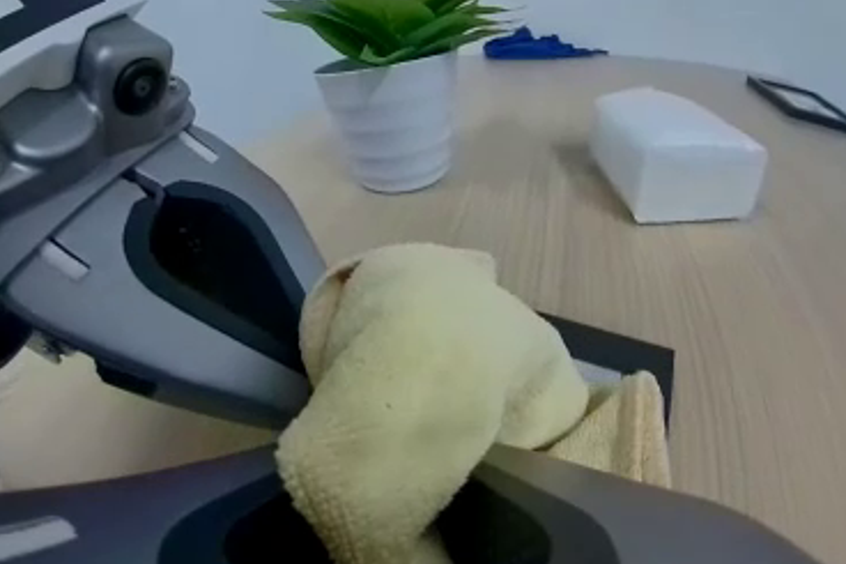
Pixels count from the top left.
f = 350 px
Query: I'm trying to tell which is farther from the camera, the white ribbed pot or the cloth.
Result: white ribbed pot
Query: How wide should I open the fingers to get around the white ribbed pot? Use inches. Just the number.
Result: 3.3
